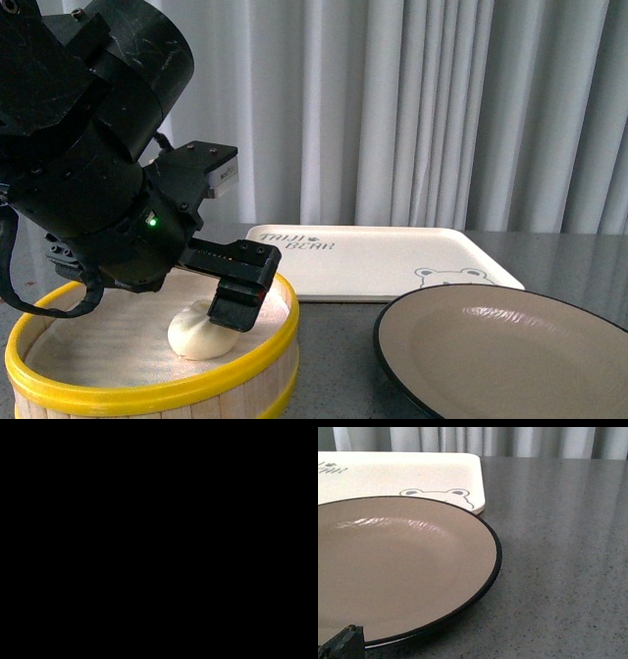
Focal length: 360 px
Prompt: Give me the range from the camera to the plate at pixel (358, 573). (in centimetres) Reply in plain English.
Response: The photo places the plate at pixel (358, 573) at a depth of 32.2 cm.

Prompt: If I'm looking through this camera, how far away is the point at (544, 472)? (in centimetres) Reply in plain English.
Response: In this image, the depth of the point at (544, 472) is roughly 64.5 cm.

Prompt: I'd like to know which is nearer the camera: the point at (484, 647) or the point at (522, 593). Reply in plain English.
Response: Between the point at (484, 647) and the point at (522, 593), the lens is nearest to the point at (484, 647).

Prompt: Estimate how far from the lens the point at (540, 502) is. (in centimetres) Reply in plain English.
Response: The point at (540, 502) appears at a camera distance of 51.8 cm.

